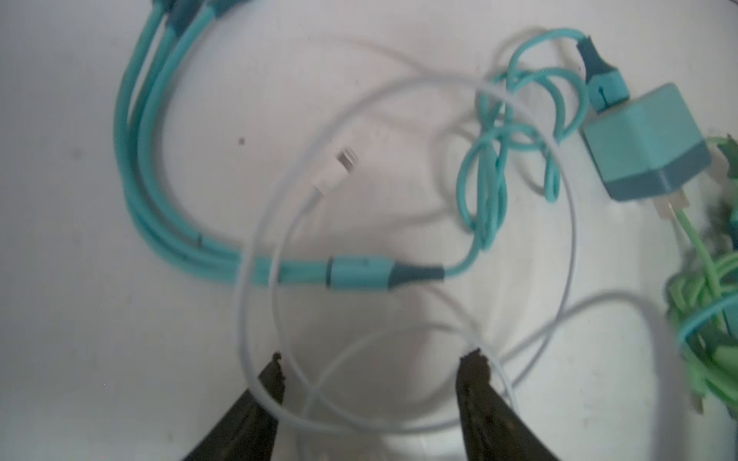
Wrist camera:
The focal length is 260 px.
From the camera's perspective, should a hand pushing the teal adapter sideways toward the gripper start on its left or right side? -> right
Which gripper side, right or left, should face the teal adapter for a sideways push, as the camera sees it? -> right
